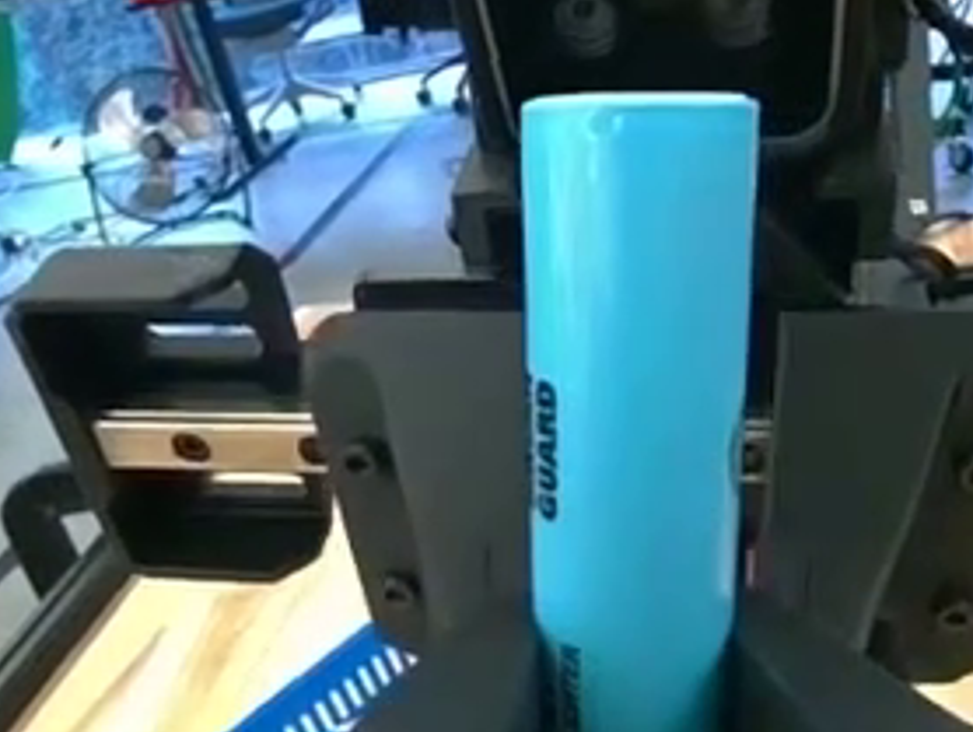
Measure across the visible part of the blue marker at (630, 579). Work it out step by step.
Physical size ≈ 1.6 cm
Endpoints: (533, 579), (736, 579)
Size in pixels = 736 - 533 = 203 px
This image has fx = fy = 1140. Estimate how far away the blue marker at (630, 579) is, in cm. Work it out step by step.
Depth = focal length · physical size / size in pixels = 1140 · 1.6 / 203 = 9.0 cm
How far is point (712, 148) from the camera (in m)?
0.08
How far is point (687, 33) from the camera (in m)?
0.14
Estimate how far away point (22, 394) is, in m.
3.35
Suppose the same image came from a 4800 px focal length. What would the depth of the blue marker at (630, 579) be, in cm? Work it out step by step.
Depth = focal length · physical size / size in pixels = 4800 · 1.6 / 203 = 37.8 cm
